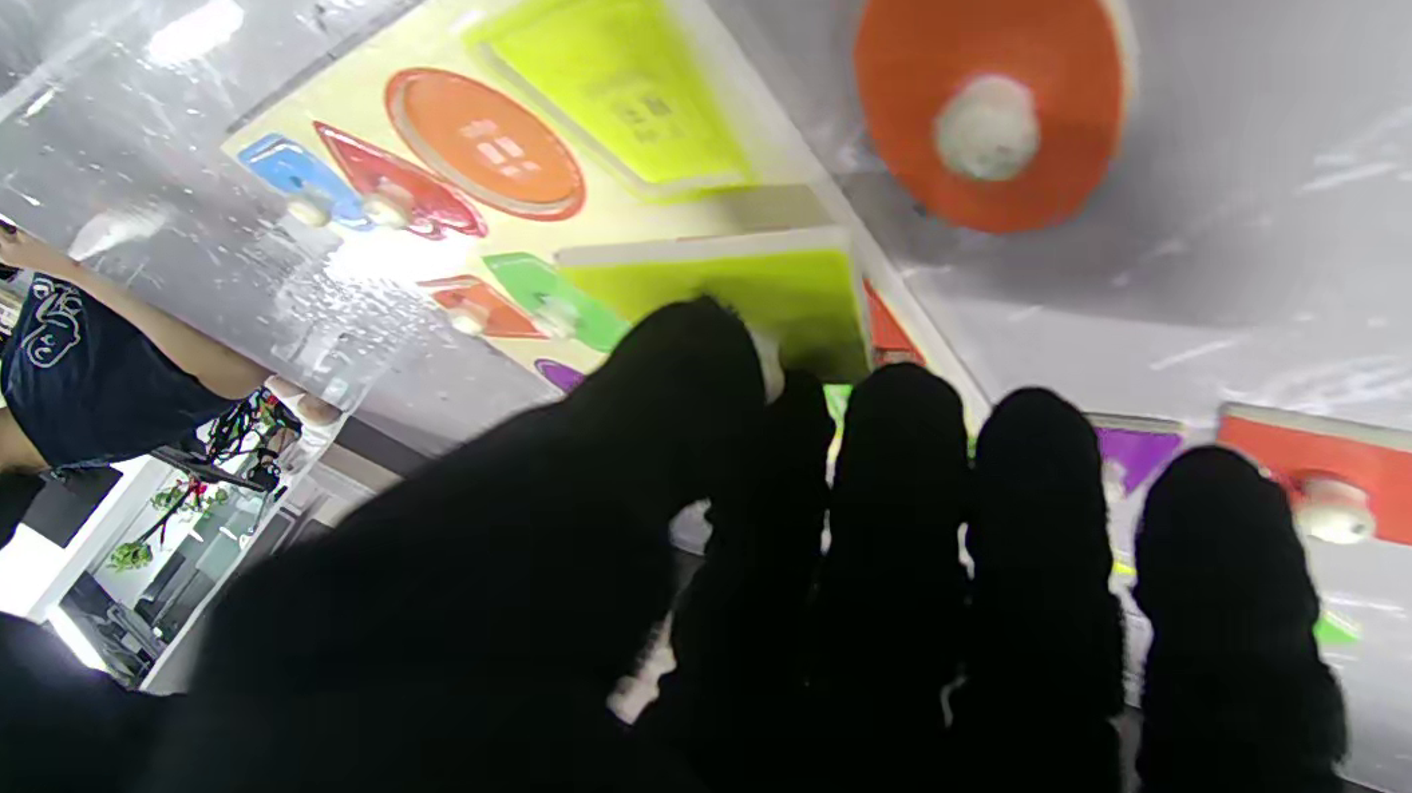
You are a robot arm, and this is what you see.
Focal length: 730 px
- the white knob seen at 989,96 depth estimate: 10 centimeters
